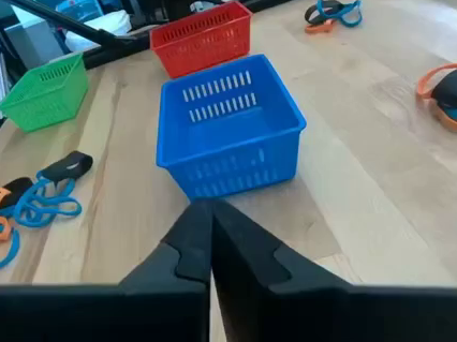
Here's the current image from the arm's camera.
Would the green basket at (43, 101) be in the half of this photo touching the neighbouring image if the neighbour went on the right?
A) no
B) yes

A

Which way should the camera turn, left or right, for the green basket at (43, 101) to leave the frame before whatever is at the centre of the current view does?
A) right
B) left

A

